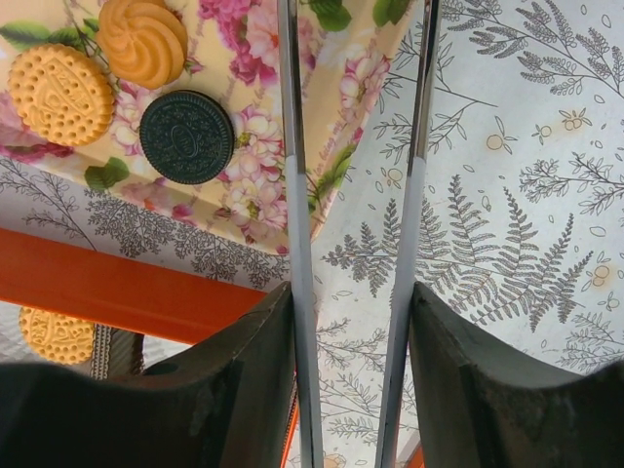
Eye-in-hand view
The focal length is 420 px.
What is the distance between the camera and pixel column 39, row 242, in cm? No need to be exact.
About 26 centimeters from the camera.
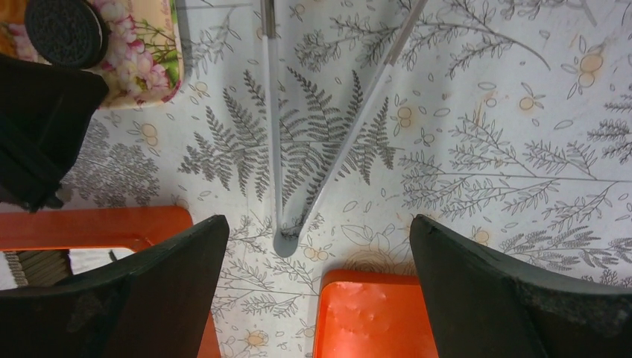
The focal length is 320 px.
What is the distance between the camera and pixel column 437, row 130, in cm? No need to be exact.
About 22 centimeters from the camera.
